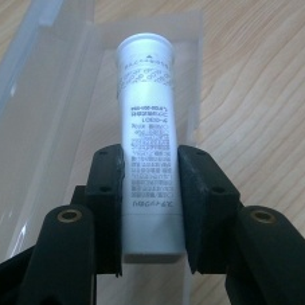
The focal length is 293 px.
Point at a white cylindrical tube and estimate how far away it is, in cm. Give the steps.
Location: (146, 127)
Edge pixels: (122, 148), (176, 147)
Size in the image = √((176 - 122)² + (148 - 147)²) = 54 px
Physical size ≈ 1.9 cm
Depth = focal length × physical size / size in the image = 293 × 1.9 / 54 = 10.3 cm
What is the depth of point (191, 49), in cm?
18.6
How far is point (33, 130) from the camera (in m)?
0.11
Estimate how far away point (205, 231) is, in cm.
7.7
